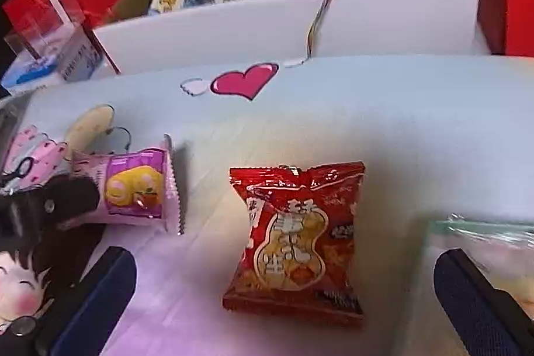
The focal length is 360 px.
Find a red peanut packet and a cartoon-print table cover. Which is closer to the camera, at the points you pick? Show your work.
Red peanut packet: pixel (297, 238), depth ≈ 16.5 cm
Cartoon-print table cover: pixel (335, 112), depth ≈ 25.8 cm
Depths: 16.5 < 25.8
Closer: red peanut packet
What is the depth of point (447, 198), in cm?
19.9
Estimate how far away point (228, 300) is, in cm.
18.3
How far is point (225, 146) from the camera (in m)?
0.26
